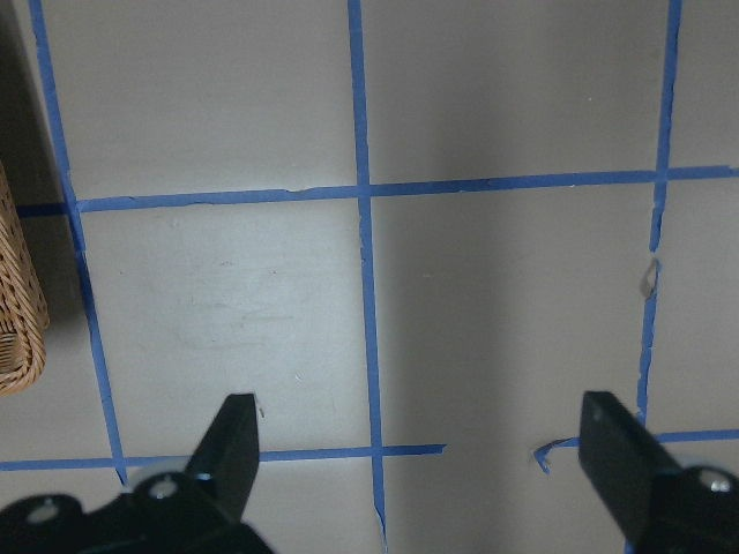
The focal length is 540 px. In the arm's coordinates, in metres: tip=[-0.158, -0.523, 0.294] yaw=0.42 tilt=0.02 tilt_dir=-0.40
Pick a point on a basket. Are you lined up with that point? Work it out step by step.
Basket: pixel (24, 312)
Going straight down, the gripper lands at: (395, 243)
Offset right in the image ≈ -0.274 m
Offset up in the image ≈ -0.037 m
Image right, in the arm's axes = (cos(yaw), sin(yaw)) = (cos(0.42), sin(0.42)) = (0.913, 0.408)
Image up, in the arm's axes = (-sin(yaw), cos(yaw)) = (-0.408, 0.913)
Move = offset right · image right + offset up · image up = -0.274 · (0.913, 0.408) + (-0.037) · (-0.408, 0.913) = (-0.235, -0.146) m
New position = tip + move = (-0.158, -0.523) + (-0.235, -0.146) = (-0.393, -0.669) m
Length of the move = √((-0.235)² + (-0.146)²) = 0.277 m
Lined up (within 0.02 m)? 0.277 ≥ 0.02, so no
